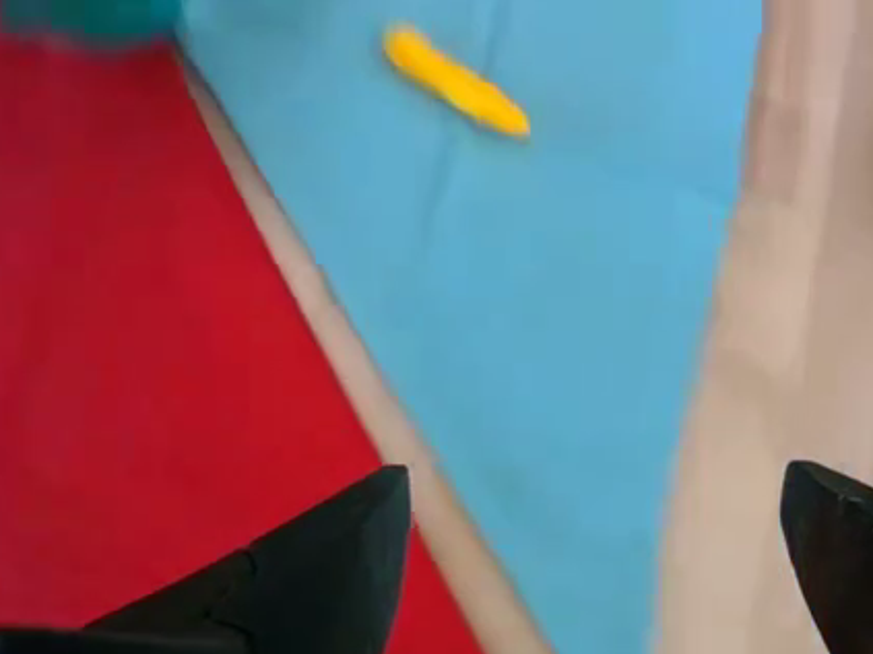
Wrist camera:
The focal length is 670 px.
| nearer to end effector the red cloth at column 108, row 423 vs the blue cloth at column 516, row 254 | The blue cloth. |
